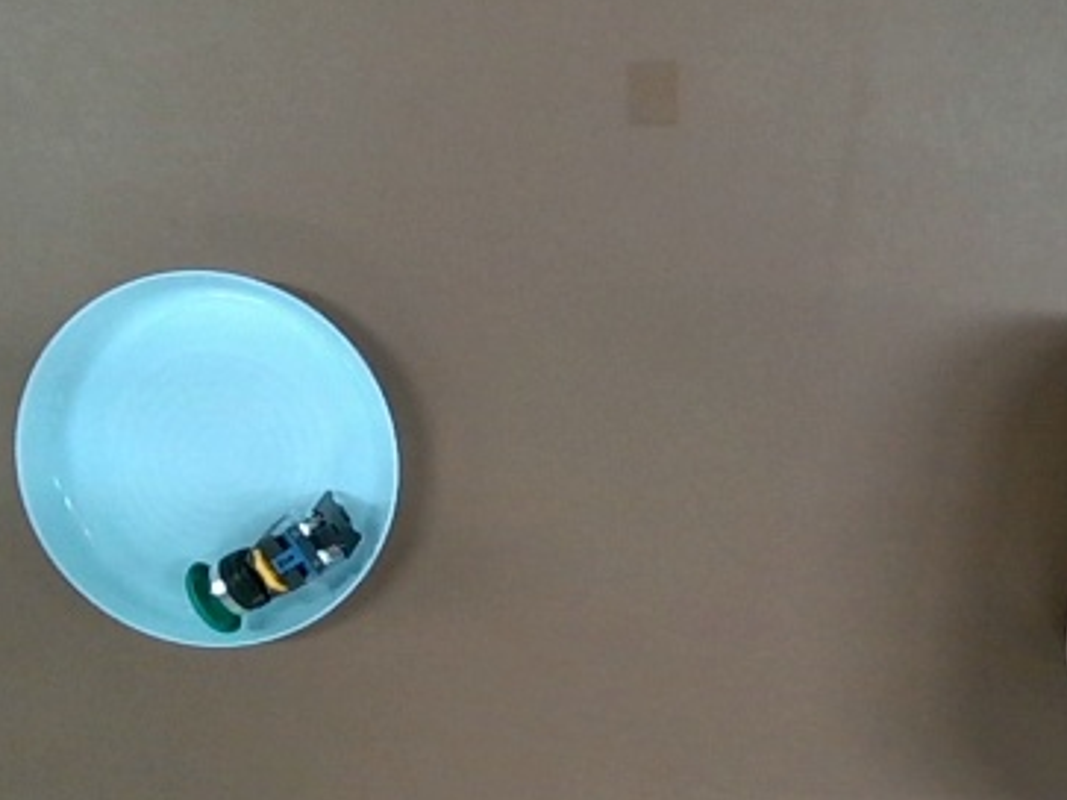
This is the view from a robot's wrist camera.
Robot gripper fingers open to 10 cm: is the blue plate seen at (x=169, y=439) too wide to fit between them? yep
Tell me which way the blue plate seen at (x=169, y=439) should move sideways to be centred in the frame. right
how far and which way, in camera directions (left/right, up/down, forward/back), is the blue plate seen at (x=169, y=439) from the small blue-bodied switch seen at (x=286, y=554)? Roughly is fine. left 7 cm, up 5 cm, forward 3 cm
